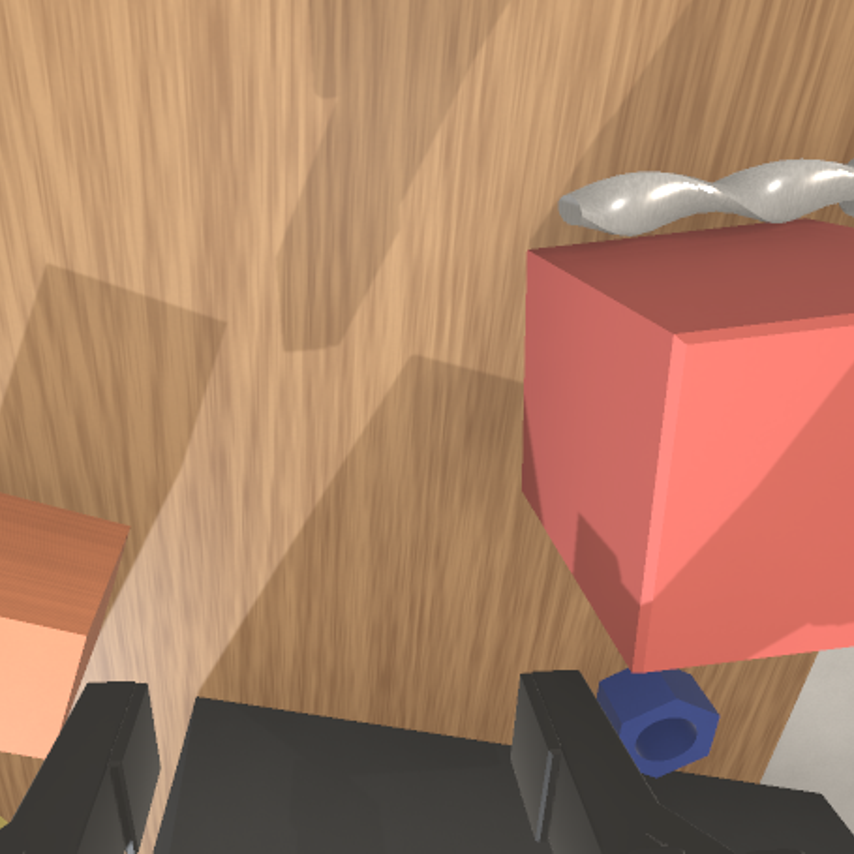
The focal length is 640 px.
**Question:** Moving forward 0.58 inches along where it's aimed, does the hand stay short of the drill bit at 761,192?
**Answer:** yes

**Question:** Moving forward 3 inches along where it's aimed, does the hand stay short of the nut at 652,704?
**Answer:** no

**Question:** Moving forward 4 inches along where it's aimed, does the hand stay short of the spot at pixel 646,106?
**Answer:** no

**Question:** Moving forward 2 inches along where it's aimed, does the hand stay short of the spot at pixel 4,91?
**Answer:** no

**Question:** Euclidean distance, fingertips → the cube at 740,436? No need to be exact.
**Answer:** about 3 inches

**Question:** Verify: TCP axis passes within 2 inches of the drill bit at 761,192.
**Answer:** no

